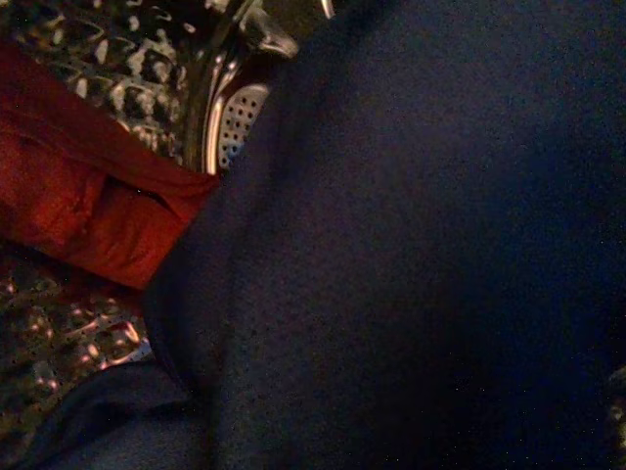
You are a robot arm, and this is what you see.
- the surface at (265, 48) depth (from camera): 36.0 cm
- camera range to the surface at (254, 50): 35.9 cm
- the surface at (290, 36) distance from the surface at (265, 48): 2.7 cm
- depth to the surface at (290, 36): 36.0 cm
